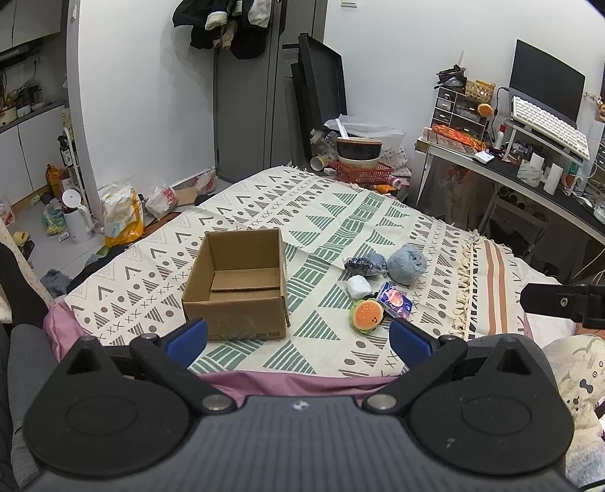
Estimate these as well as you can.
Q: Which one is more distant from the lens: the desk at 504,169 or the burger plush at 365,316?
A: the desk
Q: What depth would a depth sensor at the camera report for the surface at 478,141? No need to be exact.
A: 81 centimeters
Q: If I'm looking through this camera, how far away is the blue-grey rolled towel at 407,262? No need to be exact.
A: 54 centimeters
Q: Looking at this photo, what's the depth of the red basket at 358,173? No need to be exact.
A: 91 centimeters
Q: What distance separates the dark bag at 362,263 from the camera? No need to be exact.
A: 53 centimeters
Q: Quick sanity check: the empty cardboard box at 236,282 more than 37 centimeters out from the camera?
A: yes
